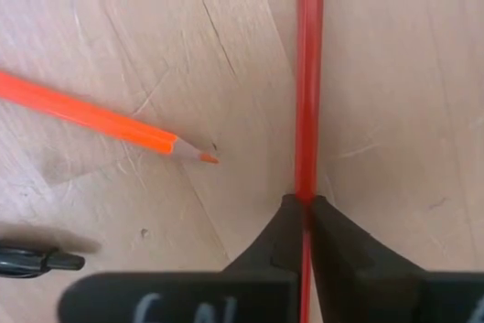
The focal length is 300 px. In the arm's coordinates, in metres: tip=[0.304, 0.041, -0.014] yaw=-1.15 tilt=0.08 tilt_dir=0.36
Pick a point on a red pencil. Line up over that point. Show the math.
Red pencil: at (307, 102)
Spot straight below the gripper: (307, 212)
Gap right in the picture ~ -0.002 m
Gap up in the picture ~ 0.040 m
Picture right, in the arm's axes = (cos(yaw), sin(yaw)) = (cos(-1.15), sin(-1.15)) = (0.408, -0.913)
Picture up, in the arm's axes = (-sin(yaw), cos(yaw)) = (0.913, 0.408)
Move = gap right * picture right + gap up * picture up = -0.002 * (0.408, -0.913) + 0.040 * (0.913, 0.408) = (0.036, 0.018) m
New position = tip + move = (0.304, 0.041) + (0.036, 0.018) = (0.340, 0.059) m
Distance to move = sqrt(0.036**2 + 0.018**2) = 0.040 m
Lined up to begin with (within 0.02 m)? 0.040 >= 0.02, so no
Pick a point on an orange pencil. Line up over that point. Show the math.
Orange pencil: at (93, 117)
Spot straight below the gripper: (307, 212)
Gap right in the picture ~ -0.069 m
Gap up in the picture ~ 0.036 m
Picture right, in the arm's axes = (cos(yaw), sin(yaw)) = (cos(-1.15), sin(-1.15)) = (0.408, -0.913)
Picture up, in the arm's axes = (-sin(yaw), cos(yaw)) = (0.913, 0.408)
Move = gap right * picture right + gap up * picture up = -0.069 * (0.408, -0.913) + 0.036 * (0.913, 0.408) = (0.005, 0.078) m
New position = tip + move = (0.304, 0.041) + (0.005, 0.078) = (0.309, 0.119) m
Distance to move = sqrt(0.005**2 + 0.078**2) = 0.078 m
Lined up to begin with (within 0.02 m)? 0.078 >= 0.02, so no
